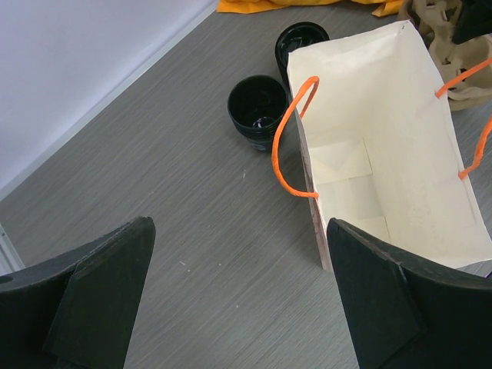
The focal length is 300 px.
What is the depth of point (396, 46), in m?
0.289
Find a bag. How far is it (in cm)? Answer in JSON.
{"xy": [381, 157], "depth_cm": 43.5}
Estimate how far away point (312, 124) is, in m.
0.435
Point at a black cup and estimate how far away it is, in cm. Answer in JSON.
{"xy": [257, 104], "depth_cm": 49.3}
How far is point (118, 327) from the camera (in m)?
0.107
